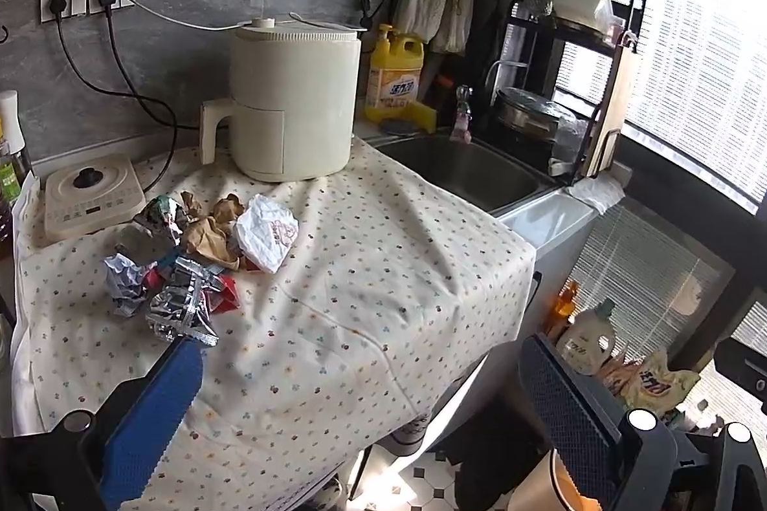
<question>To keep a napkin apart from the induction hob @ x=90, y=198, which side of the photo, right or left, should it be placed on?</question>
<answer>Right</answer>
<question>If this photo were flipped top to bottom, would the white crumpled wrapper @ x=266, y=233 appear to the left or right of the induction hob @ x=90, y=198?</question>
<answer>Right</answer>
<question>Sweeping your eyes across from the right edge, would the bin @ x=547, y=506 be seen before or after the midpoint?</question>
<answer>Before</answer>
